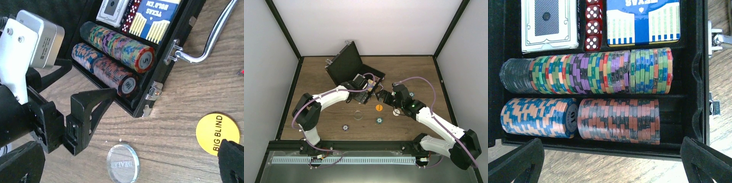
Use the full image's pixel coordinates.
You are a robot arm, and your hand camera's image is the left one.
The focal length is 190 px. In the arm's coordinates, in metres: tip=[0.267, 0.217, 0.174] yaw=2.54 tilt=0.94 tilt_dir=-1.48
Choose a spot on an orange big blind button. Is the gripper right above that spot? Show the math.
Orange big blind button: pixel (217, 133)
Spot straight below the gripper: (224, 140)
Offset right in the picture ~ -0.005 m
Offset up in the picture ~ 0.007 m
Picture right, in the arm's axes = (cos(yaw), sin(yaw)) = (cos(2.54), sin(2.54)) = (-0.824, 0.566)
Picture up, in the arm's axes = (-sin(yaw), cos(yaw)) = (-0.566, -0.824)
Move = offset right * picture right + offset up * picture up = -0.005 * (-0.824, 0.566) + 0.007 * (-0.566, -0.824) = (0.000, -0.009) m
Goal = tip + move = (0.267, 0.217) + (0.000, -0.009) = (0.267, 0.208) m
Distance to move = sqrt(0.000**2 + (-0.009)**2) = 0.009 m
Lined up (within 0.02 m)? 0.009 < 0.02, so yes
